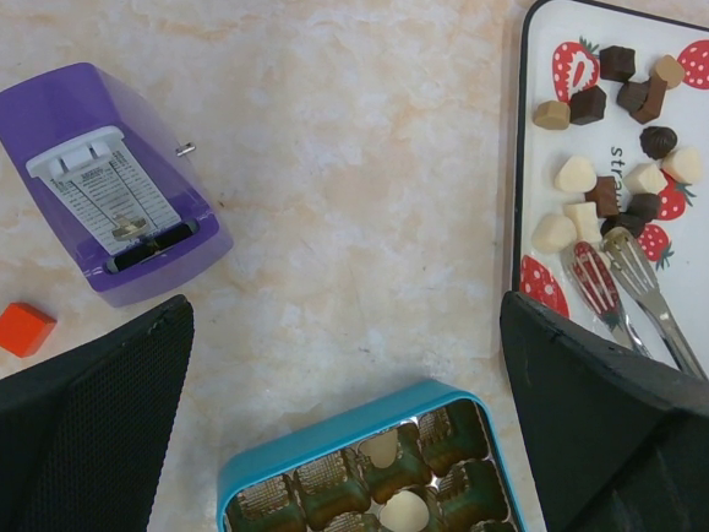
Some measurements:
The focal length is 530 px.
Input: Does the orange cube stretch wider than 10 mm? Reply YES or NO.
Output: YES
Input: Estimate depth: the orange cube.
Output: 320 mm
